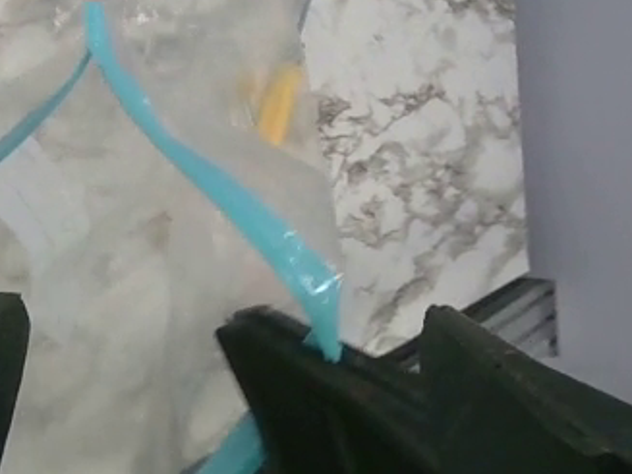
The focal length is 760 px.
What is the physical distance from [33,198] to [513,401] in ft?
1.09

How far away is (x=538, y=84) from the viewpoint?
0.83 m

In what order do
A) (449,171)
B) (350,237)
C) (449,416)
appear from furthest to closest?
(449,171) → (350,237) → (449,416)

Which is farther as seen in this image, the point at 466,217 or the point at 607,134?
the point at 607,134

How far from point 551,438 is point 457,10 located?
67.0 cm

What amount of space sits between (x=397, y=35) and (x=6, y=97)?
361 millimetres

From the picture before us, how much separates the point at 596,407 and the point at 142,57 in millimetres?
381

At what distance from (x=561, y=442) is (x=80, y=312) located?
0.36 metres

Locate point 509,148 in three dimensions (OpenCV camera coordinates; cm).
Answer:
(19.8, -9.2, 80.1)

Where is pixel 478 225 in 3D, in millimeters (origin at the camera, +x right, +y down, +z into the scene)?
(158, -12, 760)

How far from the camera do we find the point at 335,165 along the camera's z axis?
0.58 meters

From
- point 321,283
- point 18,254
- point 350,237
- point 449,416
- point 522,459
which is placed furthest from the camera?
point 350,237

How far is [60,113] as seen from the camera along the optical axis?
0.39m

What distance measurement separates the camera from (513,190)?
2.669ft

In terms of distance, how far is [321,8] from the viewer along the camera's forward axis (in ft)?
1.82

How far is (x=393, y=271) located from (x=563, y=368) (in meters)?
0.35

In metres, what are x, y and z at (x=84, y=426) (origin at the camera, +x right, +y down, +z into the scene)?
(-0.129, 0.106, 0.413)

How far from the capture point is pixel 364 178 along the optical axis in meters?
0.61

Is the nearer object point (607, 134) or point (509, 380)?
point (509, 380)

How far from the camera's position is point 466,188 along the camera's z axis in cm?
73.5

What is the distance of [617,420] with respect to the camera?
9.1 cm

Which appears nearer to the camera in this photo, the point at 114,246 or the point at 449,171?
the point at 114,246

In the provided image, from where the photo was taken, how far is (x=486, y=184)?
76.6 cm
